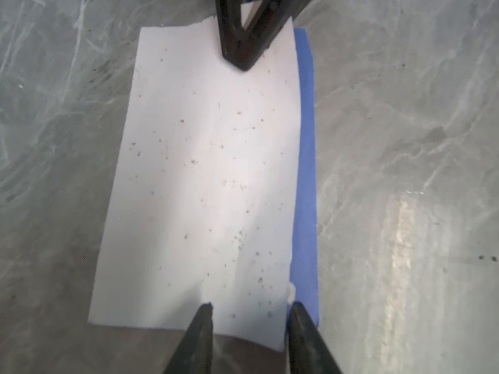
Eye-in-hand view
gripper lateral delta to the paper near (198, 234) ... 2.3 cm left.
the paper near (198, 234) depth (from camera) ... 11.3 cm.
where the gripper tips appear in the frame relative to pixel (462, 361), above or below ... Above.
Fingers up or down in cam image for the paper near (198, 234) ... Up.
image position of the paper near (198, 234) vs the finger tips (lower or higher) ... Higher.
